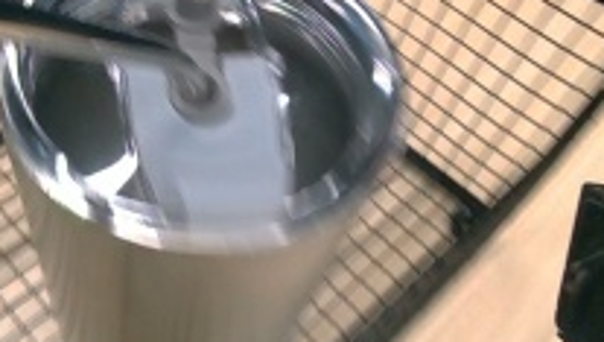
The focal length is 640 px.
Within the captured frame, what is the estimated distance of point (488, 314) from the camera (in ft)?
1.058

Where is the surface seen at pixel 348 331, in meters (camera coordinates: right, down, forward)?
(0.021, 0.076, 0.309)

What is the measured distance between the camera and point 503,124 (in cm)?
40.2

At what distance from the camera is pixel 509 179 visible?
1.240ft

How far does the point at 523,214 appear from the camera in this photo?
0.361 meters

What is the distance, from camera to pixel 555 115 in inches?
15.98

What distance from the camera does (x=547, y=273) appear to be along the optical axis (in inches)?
13.48

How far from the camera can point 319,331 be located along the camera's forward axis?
0.305m

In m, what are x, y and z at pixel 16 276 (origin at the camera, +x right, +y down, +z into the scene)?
(-0.140, 0.052, 0.294)

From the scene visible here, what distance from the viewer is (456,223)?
35.8 centimetres

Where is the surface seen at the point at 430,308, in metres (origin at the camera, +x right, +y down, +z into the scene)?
(0.060, 0.066, 0.319)

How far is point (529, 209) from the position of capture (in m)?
0.364
